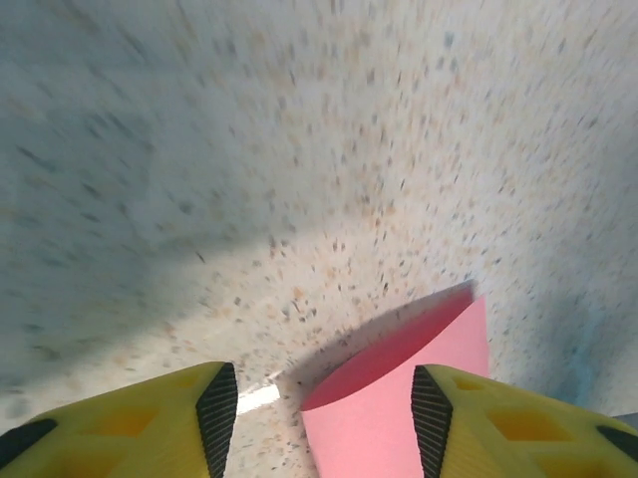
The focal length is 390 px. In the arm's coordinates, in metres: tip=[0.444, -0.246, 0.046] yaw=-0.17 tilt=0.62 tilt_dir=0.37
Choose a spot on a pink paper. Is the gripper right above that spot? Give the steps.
Pink paper: at (357, 413)
Where the gripper would land: (266, 331)
Offset right in the image ≈ 0.029 m
Offset up in the image ≈ -0.034 m
Image right, in the arm's axes = (cos(yaw), sin(yaw)) = (cos(-0.17), sin(-0.17)) = (0.986, -0.169)
Image up, in the arm's axes = (-sin(yaw), cos(yaw)) = (0.169, 0.986)
Move = offset right · image right + offset up · image up = 0.029 · (0.986, -0.169) + (-0.034) · (0.169, 0.986) = (0.023, -0.038) m
Goal = tip + move = (0.444, -0.246) + (0.023, -0.038) = (0.467, -0.284) m
Distance to move = √(0.023² + (-0.038)²) = 0.044 m
Lined up (within 0.02 m)? 0.044 ≥ 0.02, so no
